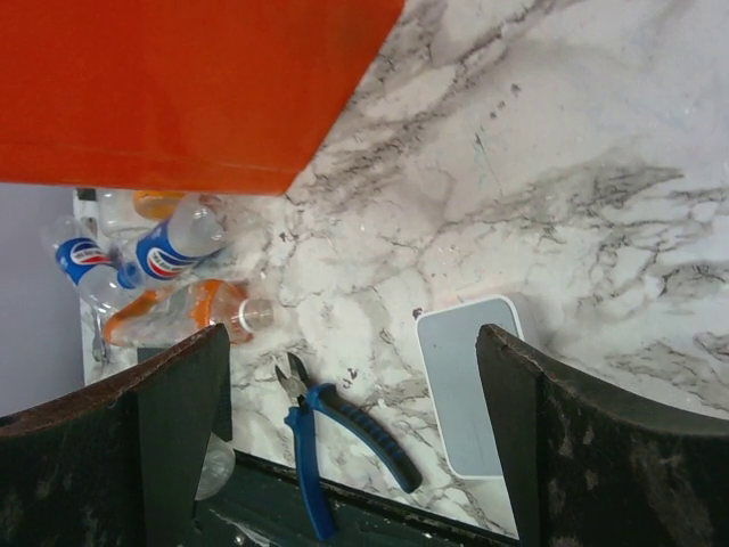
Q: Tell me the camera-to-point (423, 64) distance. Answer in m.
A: 0.301
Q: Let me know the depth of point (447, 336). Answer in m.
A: 0.274
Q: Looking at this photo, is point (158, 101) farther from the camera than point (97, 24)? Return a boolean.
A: true
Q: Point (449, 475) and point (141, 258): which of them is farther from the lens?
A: point (141, 258)
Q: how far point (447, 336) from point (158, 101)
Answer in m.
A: 0.218
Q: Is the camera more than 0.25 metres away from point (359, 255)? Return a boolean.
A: true
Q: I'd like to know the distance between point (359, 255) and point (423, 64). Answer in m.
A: 0.142
